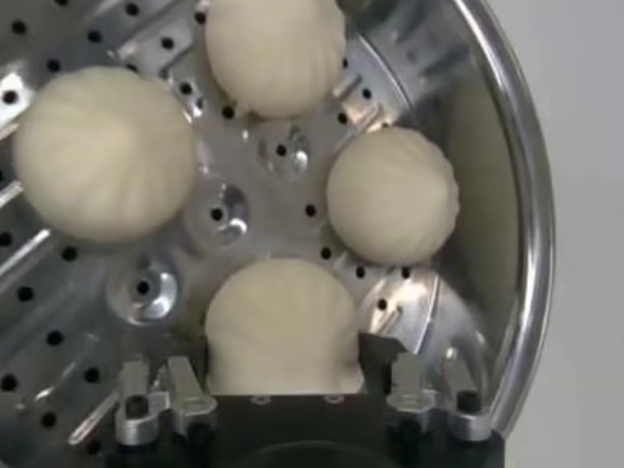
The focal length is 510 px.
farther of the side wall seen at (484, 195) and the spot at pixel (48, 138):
The side wall seen at (484, 195)
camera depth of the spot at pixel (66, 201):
0.182 metres
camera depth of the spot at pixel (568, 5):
0.492 metres
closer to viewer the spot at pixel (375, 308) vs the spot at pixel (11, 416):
The spot at pixel (11, 416)
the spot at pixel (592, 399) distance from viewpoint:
0.436 metres
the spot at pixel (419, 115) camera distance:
0.303 metres
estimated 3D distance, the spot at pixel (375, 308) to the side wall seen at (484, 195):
0.086 metres
